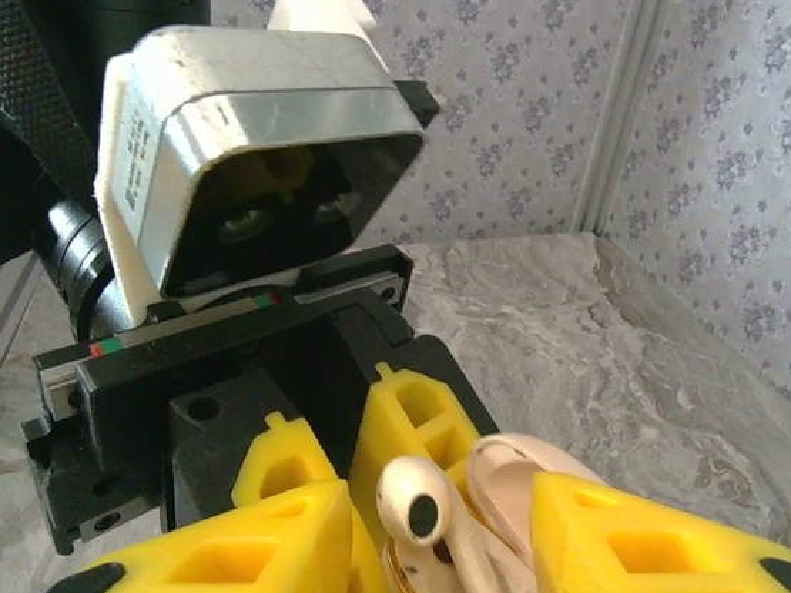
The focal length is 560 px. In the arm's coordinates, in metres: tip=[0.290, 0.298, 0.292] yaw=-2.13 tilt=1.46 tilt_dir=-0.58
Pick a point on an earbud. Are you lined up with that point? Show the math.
Earbud: at (412, 506)
Where the gripper would land if lowered vertically: (438, 516)
Error right in the picture ~ -0.004 m
Error up in the picture ~ 0.000 m
Picture right, in the arm's axes = (cos(yaw), sin(yaw)) = (cos(-2.13), sin(-2.13)) = (-0.531, -0.848)
Picture up, in the arm's axes = (-sin(yaw), cos(yaw)) = (0.848, -0.531)
Move = error right * picture right + error up * picture up = -0.004 * (-0.531, -0.848) + 0.000 * (0.848, -0.531) = (0.002, 0.003) m
Target = tip + move = (0.290, 0.298) + (0.002, 0.003) = (0.292, 0.301) m
Length of the move = sqrt(0.002**2 + 0.003**2) = 0.004 m
Lined up (within 0.02 m)? 0.004 < 0.02, so yes
